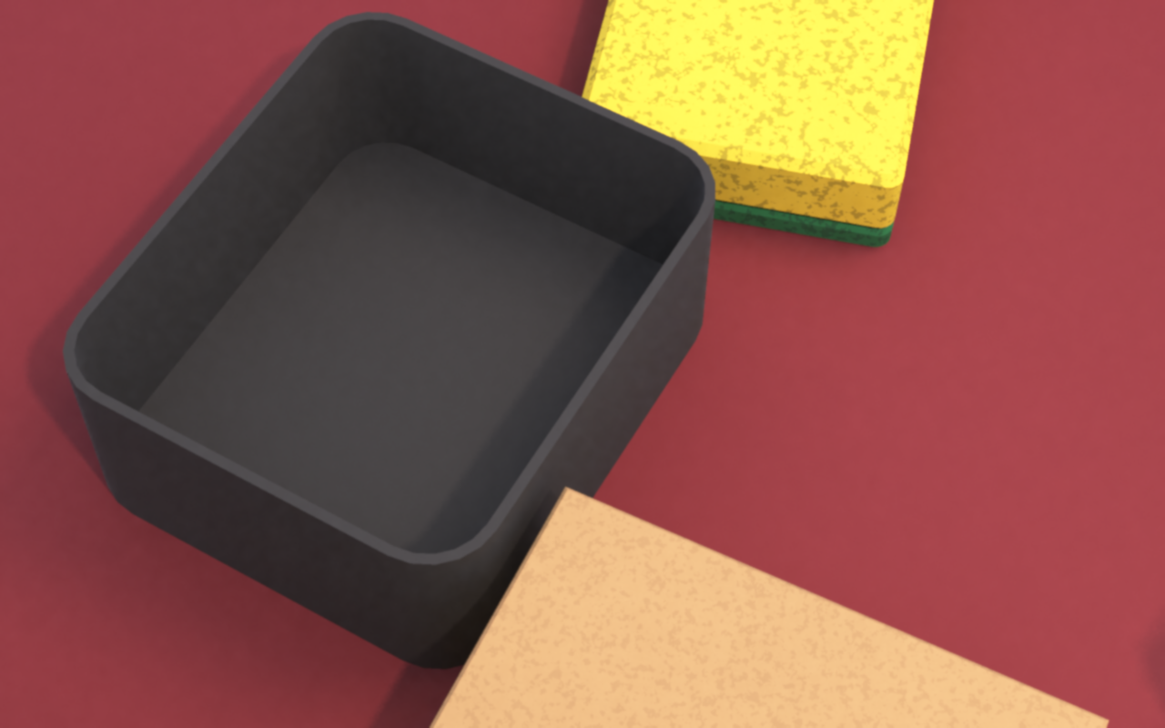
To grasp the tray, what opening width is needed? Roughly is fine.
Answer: 4 in
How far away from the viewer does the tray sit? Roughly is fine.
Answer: 18 in
